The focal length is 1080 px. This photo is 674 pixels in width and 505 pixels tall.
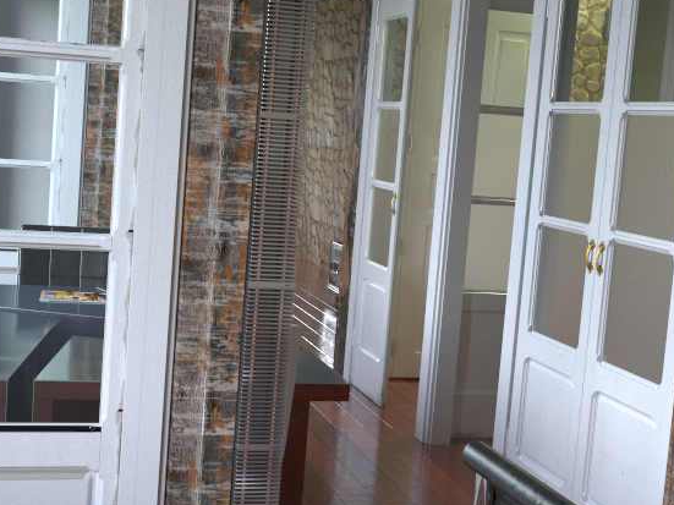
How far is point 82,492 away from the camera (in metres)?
2.55

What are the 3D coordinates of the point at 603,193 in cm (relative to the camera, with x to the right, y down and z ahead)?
(91, -20, 379)

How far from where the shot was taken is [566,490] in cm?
396

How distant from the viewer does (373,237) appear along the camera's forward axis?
6.04m

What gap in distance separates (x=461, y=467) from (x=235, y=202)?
271 cm

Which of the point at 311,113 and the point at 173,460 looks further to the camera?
the point at 311,113

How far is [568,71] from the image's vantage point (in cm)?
408

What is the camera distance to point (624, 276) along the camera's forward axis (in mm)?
3687

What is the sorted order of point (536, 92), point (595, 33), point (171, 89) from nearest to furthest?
point (171, 89) < point (595, 33) < point (536, 92)

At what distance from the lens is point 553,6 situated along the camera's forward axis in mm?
4173

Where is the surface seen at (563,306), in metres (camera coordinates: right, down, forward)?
(0.83, 0.20, 4.06)

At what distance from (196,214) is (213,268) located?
0.13m

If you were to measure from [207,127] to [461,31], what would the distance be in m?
2.74

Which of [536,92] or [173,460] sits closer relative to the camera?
[173,460]

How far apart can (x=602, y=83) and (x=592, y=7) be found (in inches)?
11.7

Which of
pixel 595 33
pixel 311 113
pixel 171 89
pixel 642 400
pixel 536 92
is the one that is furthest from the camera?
pixel 311 113

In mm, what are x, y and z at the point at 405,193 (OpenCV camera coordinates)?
(394, -342, 6331)

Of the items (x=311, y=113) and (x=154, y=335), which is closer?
(x=154, y=335)

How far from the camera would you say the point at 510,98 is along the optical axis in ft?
17.1

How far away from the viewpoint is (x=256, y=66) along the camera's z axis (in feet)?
8.20

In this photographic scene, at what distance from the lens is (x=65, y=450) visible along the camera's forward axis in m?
2.51

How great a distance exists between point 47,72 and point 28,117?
110mm

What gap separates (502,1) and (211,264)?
304cm
